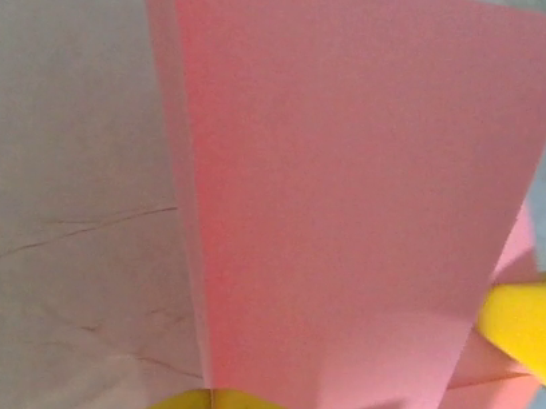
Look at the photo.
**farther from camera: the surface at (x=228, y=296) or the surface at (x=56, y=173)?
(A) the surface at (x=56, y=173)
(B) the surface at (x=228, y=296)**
B

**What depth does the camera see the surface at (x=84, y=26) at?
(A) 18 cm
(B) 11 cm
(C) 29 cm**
B

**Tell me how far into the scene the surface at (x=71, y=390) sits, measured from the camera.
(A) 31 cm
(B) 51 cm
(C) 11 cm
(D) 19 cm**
C

